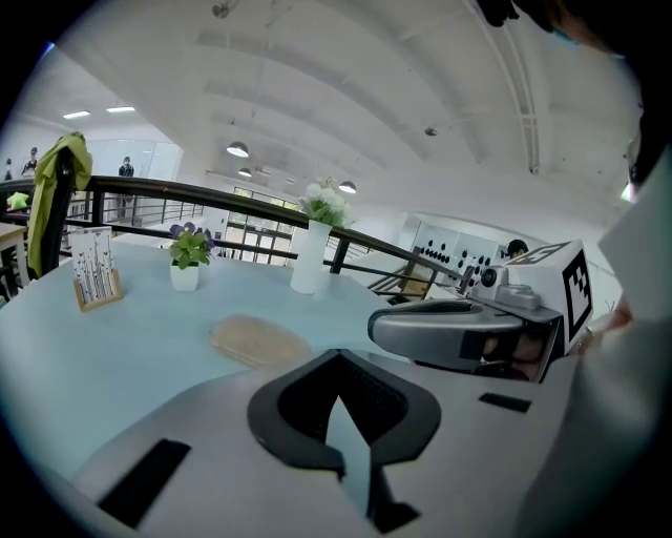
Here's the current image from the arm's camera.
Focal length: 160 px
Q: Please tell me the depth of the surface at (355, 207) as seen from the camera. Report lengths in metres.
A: 5.39 m
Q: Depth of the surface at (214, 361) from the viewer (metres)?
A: 0.18 m
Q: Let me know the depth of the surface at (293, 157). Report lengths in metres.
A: 4.02 m
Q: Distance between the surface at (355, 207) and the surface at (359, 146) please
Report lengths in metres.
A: 2.20 m
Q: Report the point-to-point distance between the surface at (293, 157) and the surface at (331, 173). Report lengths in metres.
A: 1.33 m
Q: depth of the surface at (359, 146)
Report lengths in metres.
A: 3.38 m
